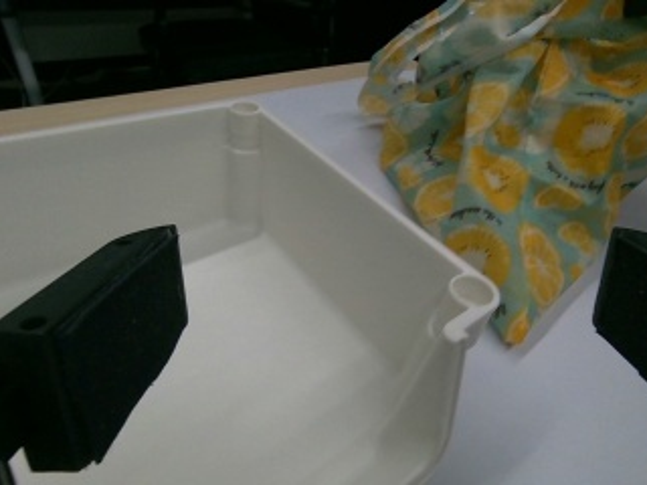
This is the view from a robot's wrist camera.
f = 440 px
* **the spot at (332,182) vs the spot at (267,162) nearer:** the spot at (332,182)
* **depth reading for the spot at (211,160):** 0.268 m
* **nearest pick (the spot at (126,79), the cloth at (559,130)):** the cloth at (559,130)
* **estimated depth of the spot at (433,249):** 0.176 m
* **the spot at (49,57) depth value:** 1.451 m
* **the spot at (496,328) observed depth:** 0.250 m
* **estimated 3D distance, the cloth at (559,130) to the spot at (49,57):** 1.634 m
